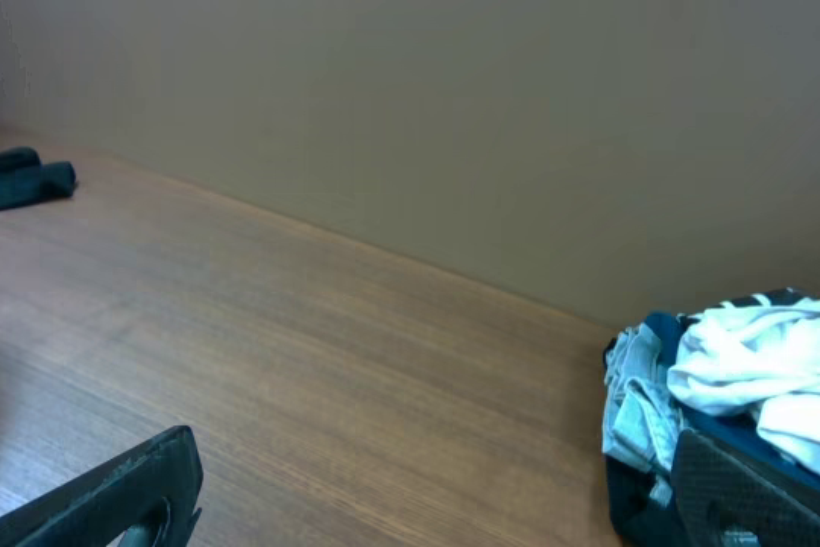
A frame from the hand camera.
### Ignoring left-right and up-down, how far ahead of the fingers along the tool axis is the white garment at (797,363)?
Roughly 0.237 m

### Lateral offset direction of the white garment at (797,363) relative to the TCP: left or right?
Right

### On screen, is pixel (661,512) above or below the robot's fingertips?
Below

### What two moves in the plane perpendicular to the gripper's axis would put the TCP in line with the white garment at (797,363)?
0.263 m to the right, 0.145 m down

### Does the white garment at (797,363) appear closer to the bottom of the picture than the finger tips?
No

